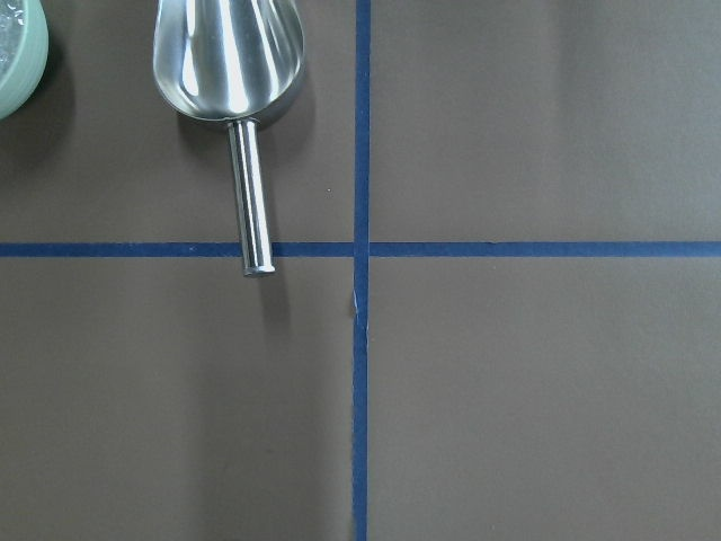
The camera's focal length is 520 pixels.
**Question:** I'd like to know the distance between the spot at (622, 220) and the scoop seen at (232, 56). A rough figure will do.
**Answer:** 28 centimetres

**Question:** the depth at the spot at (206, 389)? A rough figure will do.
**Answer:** 36 centimetres

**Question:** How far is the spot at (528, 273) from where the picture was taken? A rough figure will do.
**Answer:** 35 centimetres

